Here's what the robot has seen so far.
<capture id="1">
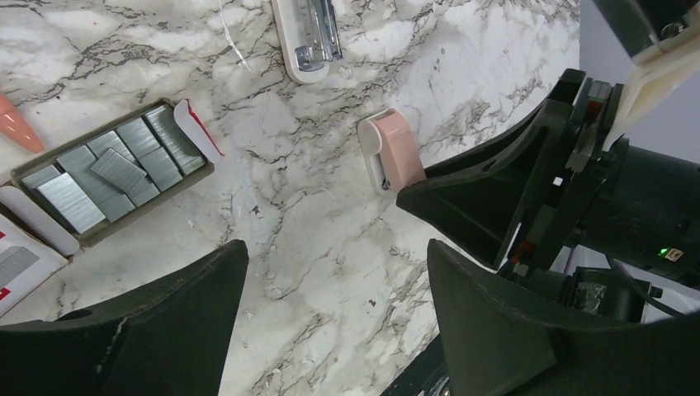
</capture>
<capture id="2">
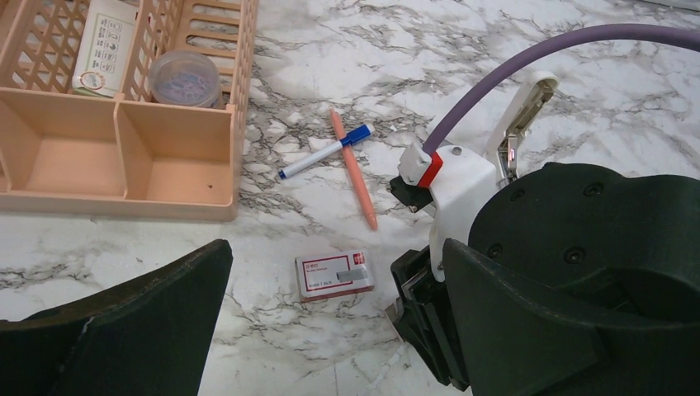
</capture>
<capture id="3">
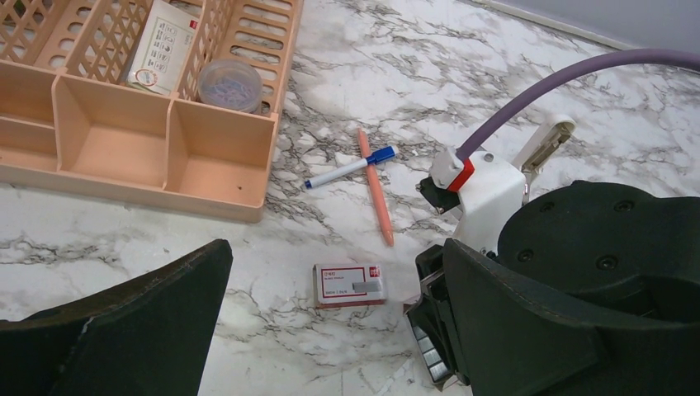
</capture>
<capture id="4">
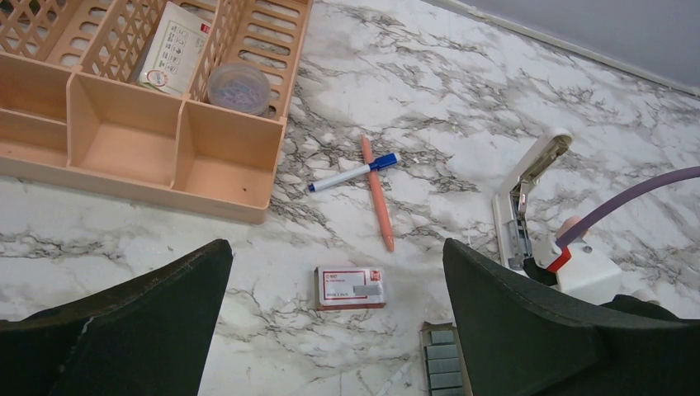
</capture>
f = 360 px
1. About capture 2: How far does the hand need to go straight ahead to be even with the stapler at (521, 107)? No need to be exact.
214 millimetres
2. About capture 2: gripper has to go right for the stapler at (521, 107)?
Yes
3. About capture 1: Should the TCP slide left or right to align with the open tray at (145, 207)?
Left
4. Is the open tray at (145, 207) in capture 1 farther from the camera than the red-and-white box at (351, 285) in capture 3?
No
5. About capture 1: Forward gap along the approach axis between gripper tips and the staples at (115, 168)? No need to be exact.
31 millimetres
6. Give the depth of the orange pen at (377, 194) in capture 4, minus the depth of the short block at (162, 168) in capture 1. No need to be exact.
229 millimetres
